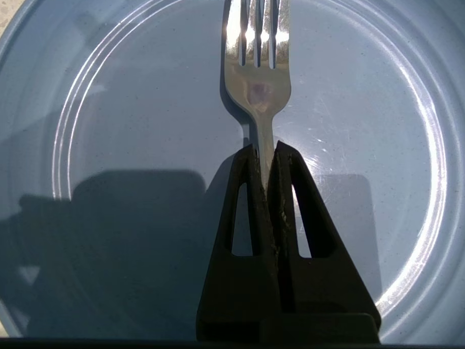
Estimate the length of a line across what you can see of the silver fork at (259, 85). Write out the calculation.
Actual span ~ 2.5 cm
Opposite edges: (225, 86), (290, 85)
Apparent span = sqrt((290 - 225)**2 + (86 - 85)**2) = 65 px
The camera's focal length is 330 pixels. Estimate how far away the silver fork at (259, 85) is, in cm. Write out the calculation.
Distance = focal length * actual span / apparent span = 330 * 2.5 / 65 = 12.7 cm
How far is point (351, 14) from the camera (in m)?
0.13
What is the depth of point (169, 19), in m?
0.13
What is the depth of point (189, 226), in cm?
12.5
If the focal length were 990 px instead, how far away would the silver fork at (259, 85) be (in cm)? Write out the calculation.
Distance = focal length * actual span / apparent span = 990 * 2.5 / 65 = 38.1 cm
